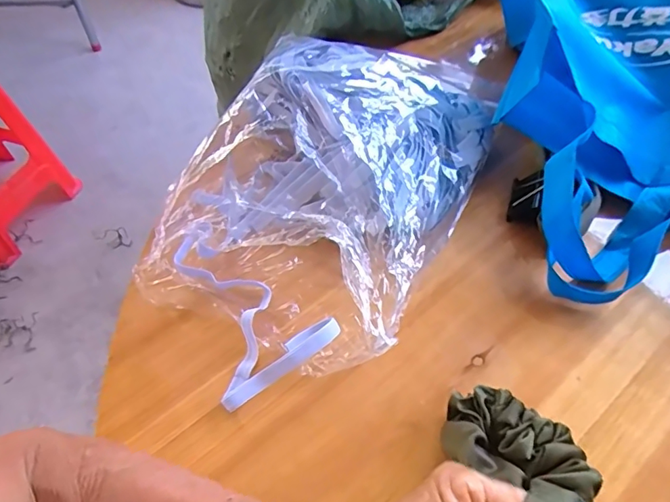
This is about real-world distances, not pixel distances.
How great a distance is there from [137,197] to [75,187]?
0.246m

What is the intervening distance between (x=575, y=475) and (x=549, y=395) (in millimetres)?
80

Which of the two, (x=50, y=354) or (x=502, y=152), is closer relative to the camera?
(x=502, y=152)

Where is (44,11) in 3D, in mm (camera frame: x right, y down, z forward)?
(-1355, -1118, 2143)

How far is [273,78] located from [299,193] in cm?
11.5

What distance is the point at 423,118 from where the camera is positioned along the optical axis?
0.431m

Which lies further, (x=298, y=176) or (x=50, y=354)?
(x=50, y=354)

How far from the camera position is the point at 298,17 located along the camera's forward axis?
631 millimetres

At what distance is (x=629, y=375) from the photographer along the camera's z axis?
0.366 metres

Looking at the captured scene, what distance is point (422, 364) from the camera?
14.62 inches

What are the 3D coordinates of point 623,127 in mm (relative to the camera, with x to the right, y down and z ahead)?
(264, -113, 461)

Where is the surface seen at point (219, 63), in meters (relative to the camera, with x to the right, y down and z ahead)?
(-0.184, -0.297, 0.751)

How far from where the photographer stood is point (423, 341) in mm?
382

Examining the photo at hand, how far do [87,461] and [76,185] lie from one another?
1.478 m

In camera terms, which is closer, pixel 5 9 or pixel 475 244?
pixel 475 244

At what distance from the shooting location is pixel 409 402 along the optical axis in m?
0.354

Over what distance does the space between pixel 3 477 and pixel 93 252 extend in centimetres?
124.8

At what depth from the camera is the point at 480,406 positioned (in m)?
0.319

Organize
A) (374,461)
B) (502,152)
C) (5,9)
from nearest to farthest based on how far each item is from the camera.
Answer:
(374,461) < (502,152) < (5,9)

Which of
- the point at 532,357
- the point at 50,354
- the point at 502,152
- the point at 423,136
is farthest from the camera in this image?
the point at 50,354

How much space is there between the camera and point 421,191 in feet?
1.288

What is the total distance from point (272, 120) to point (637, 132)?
341mm

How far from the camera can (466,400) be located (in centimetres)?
32.2
